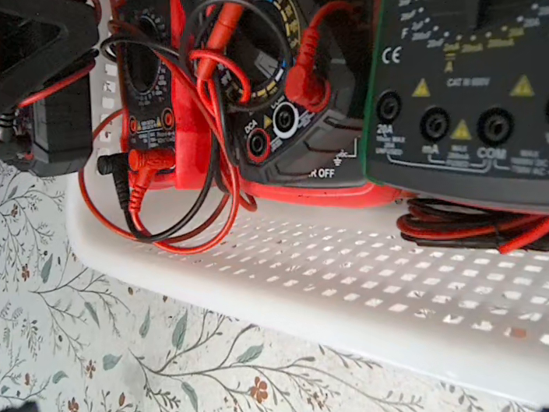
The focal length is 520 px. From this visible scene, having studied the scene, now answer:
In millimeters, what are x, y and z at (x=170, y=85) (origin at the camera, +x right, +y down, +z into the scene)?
(-55, -61, 275)

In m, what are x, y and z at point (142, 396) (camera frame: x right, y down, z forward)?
(-0.109, 0.144, 0.461)

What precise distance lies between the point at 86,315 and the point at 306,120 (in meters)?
0.403

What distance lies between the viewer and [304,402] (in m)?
0.348

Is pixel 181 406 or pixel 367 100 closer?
pixel 367 100

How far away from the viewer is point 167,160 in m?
0.278

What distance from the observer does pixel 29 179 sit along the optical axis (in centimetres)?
62.5

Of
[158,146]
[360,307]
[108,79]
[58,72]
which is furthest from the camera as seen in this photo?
[108,79]

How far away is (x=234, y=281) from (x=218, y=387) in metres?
0.178

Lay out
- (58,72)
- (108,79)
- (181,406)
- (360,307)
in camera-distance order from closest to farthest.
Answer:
(360,307) < (58,72) < (108,79) < (181,406)

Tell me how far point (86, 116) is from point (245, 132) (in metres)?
0.097

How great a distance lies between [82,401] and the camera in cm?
52.2

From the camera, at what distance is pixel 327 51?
0.614 feet

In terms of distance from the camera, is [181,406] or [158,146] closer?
[158,146]

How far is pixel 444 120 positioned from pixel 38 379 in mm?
548

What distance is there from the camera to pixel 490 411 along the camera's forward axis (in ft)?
0.889

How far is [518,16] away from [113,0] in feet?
0.818

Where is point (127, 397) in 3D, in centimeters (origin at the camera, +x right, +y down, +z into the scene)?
(-12.6, 14.9, 47.6)

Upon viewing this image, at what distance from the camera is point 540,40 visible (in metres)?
0.139

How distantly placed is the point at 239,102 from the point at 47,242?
1.453 ft

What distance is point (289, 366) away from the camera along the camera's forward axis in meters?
0.358

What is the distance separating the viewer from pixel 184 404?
16.75 inches

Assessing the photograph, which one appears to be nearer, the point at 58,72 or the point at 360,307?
the point at 360,307
